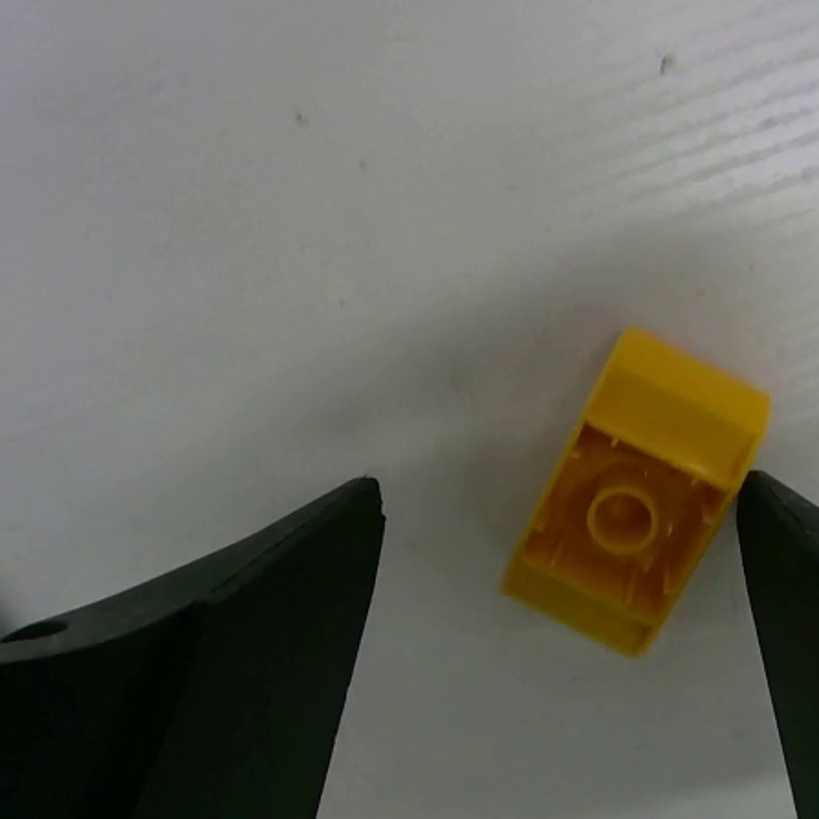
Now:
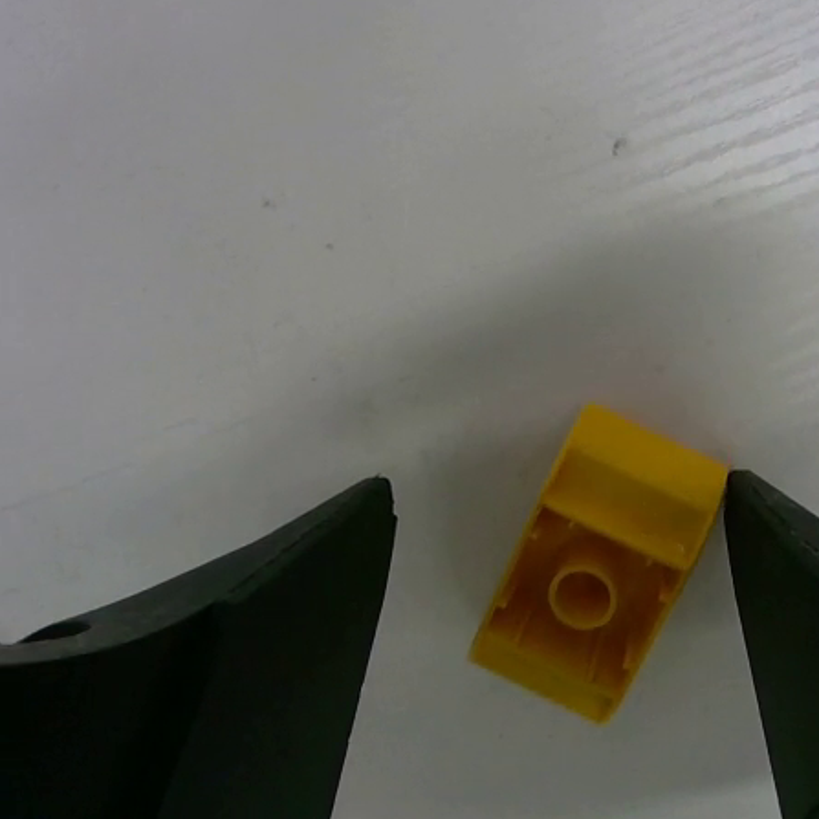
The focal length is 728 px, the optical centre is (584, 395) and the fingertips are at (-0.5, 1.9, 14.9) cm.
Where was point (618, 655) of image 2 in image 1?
[657, 579]
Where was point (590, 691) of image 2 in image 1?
[627, 618]
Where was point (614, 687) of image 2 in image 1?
[653, 613]
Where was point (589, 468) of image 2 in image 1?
[633, 385]
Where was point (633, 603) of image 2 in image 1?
[674, 527]
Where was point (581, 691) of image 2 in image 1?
[617, 619]
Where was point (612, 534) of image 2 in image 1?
[657, 452]
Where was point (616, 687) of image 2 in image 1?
[655, 613]
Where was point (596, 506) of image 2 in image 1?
[639, 424]
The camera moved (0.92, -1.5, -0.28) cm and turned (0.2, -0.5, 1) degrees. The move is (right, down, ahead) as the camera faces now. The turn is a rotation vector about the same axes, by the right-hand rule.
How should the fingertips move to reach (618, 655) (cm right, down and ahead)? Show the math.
In image 1: (657, 579)
Lens distortion: small
With the camera's turn undone = (657, 579) rotated by (-0.2, 0.5, -1) degrees = (667, 581)
Shift in y = 581 − 655 = -74 px
Pixels from centre = 581 − 395 = 186 px
Depth = (focal length × move down − pixels from centre × move ahead) / shift = (728 × (-1.5) − 186 × (-0.28)) / (-74) = (-1092 − (-52.08)) / (-74) = -1039.92 / (-74) = 14.1 cm
Right of the camera = (x − centre x) × depth / focal length = (618 − 584) × 14.1 / 728 = 0.7 cm
Down from the camera = (y − centre y) × depth / focal length = (655 − 395) × 14.1 / 728 = 5.0 cm
Offset = (right, down, depth) − fingertips = (0.7, 5.0, 14.1) − (-0.5, 1.9, 14.9) = (1.2, 3.1, -0.8) cm
Between the fingers? maybe
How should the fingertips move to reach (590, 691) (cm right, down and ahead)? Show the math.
In image 1: (627, 618)
Lens distortion: small
With the camera's turn undone = (627, 618) rotated by (-0.2, 0.5, -1) degrees = (637, 620)
Shift in y = 620 − 691 = -71 px
Pixels from centre = 620 − 395 = 225 px
Depth = (focal length × move down − pixels from centre × move ahead) / shift = (728 × (-1.5) − 225 × (-0.28)) / (-71) = (-1092 − (-63)) / (-71) = -1029 / (-71) = 14.5 cm
Right of the camera = (x − centre x) × depth / focal length = (590 − 584) × 14.5 / 728 = 0.1 cm
Down from the camera = (y − centre y) × depth / focal length = (691 − 395) × 14.5 / 728 = 5.9 cm
Offset = (right, down, depth) − fingertips = (0.1, 5.9, 14.5) − (-0.5, 1.9, 14.9) = (0.6, 4.0, -0.4) cm
Between the fingers? no
